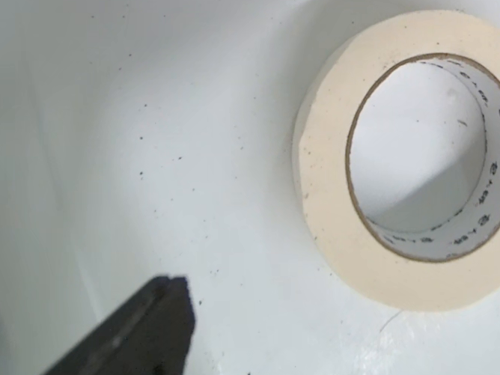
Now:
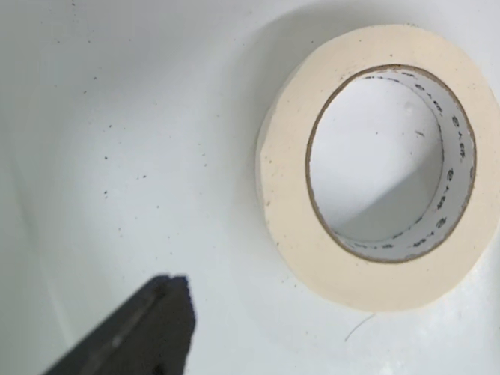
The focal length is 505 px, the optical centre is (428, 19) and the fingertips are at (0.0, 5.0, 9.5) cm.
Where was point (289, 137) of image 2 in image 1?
[329, 127]
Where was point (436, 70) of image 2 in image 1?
[484, 60]
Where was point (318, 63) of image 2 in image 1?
[361, 49]
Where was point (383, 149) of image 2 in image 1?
[424, 138]
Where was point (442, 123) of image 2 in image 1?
[487, 113]
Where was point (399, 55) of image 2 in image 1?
[446, 43]
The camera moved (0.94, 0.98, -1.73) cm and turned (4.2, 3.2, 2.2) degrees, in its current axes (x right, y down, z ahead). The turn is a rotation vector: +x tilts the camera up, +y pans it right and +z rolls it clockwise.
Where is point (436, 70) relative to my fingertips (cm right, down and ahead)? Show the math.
In image 1: (484, 60)
Lens distortion: small
Without the rotation = (484, 60) rotated by (-4.2, -3.2, -2.2) degrees = (458, 96)
Shift in y = 96 − 70 = 26 px
Pixels from centre = 96 − 19 = 77 px
Depth = (focal length × move down − pixels from centre × move ahead) ÷ shift = (505 × 0.98 − 77 × (-1.73)) ÷ 26 = (494.9 − (-133.21)) ÷ 26 = 628.11 ÷ 26 = 24.2 cm
Right of the camera = (x − centre x) × depth ÷ focal length = (436 − 428) × 24.2 ÷ 505 = 0.4 cm
Down from the camera = (y − centre y) × depth ÷ focal length = (70 − 19) × 24.2 ÷ 505 = 2.4 cm
From the fingertips = (right, down, depth) − fingertips = (0.4, 2.4, 24.2) − (0.0, 5.0, 9.5) = (0.4, -2.6, 14.7) cm
Would the fingertips close on that exact spot? no
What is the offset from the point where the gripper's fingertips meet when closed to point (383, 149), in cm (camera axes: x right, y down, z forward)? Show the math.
In image 1: (424, 138)
Lens distortion: small
Without the rotation = (424, 138) rotated by (-4.2, -3.2, -2.2) degrees = (401, 179)
Shift in y = 179 − 149 = 30 px
Pixels from centre = 179 − 19 = 160 px
Depth = (focal length × move down − pixels from centre × move ahead) ÷ shift = (505 × 0.98 − 160 × (-1.73)) ÷ 30 = (494.9 − (-276.8)) ÷ 30 = 771.7 ÷ 30 = 25.7 cm
Right of the camera ≈ -2.3 cm
Down from the camera ≈ 6.2 cm
From the fingertips = (right, down, depth) − fingertips = (-2.3, 6.2, 25.7) − (0.0, 5.0, 9.5) = (-2.3, 1.2, 16.2) cm
Would the fingertips close on that exact spot? no
